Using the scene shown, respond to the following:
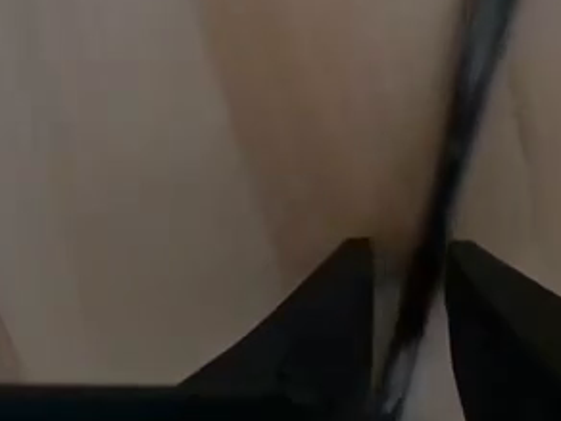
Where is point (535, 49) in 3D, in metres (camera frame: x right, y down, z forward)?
(0.044, -0.028, 0.100)

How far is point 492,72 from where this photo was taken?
10.1 centimetres

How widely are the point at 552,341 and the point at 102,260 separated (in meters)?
0.071

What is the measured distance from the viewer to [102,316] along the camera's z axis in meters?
0.108

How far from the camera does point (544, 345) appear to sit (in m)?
0.066

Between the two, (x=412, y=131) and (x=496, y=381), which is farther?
(x=412, y=131)

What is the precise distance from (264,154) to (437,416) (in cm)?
5.9

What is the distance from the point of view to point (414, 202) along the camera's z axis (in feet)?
0.349

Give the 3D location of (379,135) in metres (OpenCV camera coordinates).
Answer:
(0.017, -0.013, 0.103)

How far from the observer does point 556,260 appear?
11.1 cm

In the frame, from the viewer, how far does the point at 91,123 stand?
0.100 meters

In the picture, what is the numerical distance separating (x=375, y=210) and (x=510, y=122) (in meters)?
0.028

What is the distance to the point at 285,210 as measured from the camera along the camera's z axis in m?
0.105

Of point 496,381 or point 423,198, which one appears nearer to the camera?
point 496,381

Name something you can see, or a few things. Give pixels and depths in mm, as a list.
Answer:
- dark grey fork [479,85]: 101 mm

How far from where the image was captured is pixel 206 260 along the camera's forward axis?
4.21 inches

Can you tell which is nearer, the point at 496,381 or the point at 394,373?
the point at 496,381

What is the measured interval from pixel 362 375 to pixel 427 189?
0.033 metres
